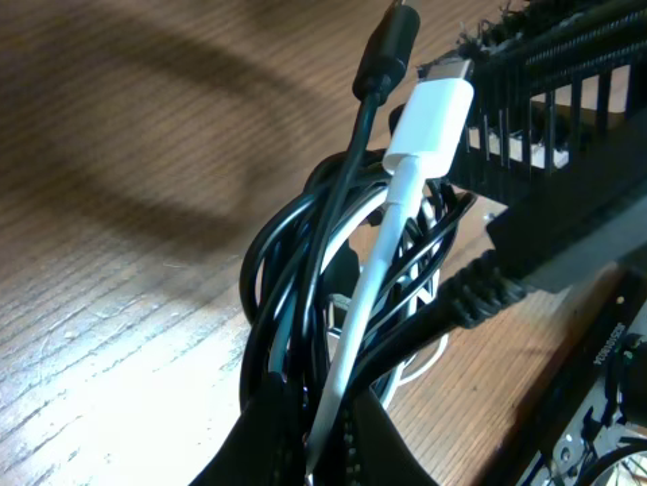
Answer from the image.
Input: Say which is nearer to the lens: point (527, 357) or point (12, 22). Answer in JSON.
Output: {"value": "point (12, 22)"}
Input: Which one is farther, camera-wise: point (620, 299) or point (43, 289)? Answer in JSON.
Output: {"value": "point (620, 299)"}
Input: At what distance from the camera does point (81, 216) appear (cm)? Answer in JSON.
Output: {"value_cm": 15.7}
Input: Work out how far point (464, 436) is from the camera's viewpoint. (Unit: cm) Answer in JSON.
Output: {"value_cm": 28.5}
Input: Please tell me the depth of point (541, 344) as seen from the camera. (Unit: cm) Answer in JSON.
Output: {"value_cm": 32.8}
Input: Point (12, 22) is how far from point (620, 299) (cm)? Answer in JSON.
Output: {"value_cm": 43.5}
